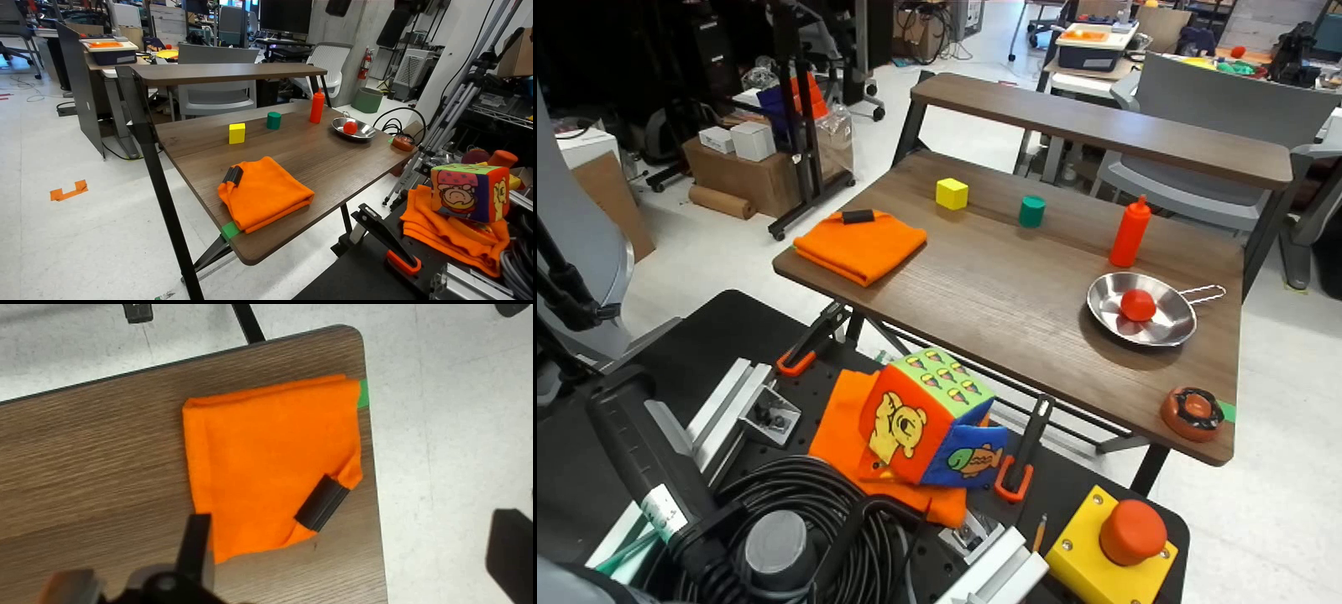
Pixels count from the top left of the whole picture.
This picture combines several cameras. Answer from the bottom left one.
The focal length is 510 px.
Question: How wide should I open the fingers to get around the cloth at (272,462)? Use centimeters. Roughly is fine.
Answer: 16 cm.

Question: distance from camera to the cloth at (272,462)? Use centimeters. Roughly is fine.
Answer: 44 cm.

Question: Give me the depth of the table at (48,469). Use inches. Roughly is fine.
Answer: 16 in.

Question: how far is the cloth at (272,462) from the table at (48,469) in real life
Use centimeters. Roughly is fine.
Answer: 18 cm.

